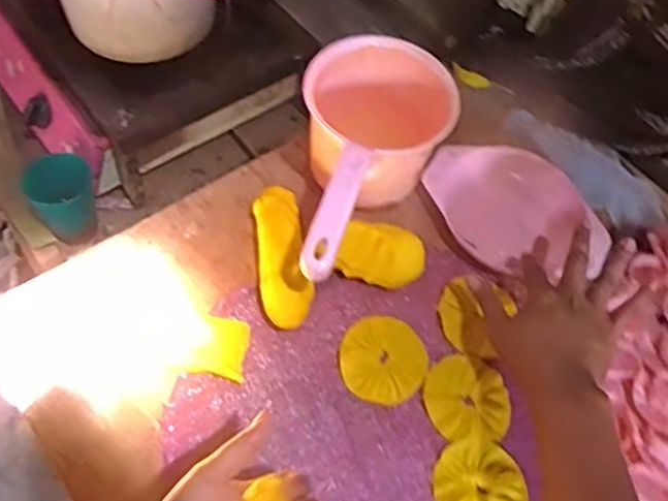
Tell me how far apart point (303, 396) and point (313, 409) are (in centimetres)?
1.4

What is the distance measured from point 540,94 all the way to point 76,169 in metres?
0.560

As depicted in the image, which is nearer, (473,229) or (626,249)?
(626,249)

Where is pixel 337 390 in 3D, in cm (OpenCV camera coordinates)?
(0.3, 12.2, 59.3)

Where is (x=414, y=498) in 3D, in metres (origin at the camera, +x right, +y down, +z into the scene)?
(0.066, 0.200, 0.560)

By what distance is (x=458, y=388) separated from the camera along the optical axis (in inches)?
23.64

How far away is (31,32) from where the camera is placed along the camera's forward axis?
2.964ft

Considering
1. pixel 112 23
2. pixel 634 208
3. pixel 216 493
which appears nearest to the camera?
pixel 216 493

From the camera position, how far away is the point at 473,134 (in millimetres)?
748

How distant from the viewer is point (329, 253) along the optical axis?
1.713 ft

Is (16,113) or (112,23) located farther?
(16,113)

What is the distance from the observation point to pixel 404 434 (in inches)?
22.91

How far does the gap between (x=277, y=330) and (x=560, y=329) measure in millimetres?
241

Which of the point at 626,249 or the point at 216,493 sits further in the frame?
the point at 626,249

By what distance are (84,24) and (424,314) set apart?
0.547 metres

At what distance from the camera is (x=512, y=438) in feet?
1.938

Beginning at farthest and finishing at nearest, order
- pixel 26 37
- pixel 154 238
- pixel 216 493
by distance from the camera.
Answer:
pixel 26 37
pixel 154 238
pixel 216 493

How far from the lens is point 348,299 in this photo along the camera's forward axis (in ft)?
2.066

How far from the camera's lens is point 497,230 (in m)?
0.683

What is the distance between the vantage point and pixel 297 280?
1.953 feet

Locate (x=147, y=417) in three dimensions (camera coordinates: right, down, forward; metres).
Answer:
(-0.156, 0.138, 0.566)

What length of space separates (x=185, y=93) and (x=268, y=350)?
14.81 inches

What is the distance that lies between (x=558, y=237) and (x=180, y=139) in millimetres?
510
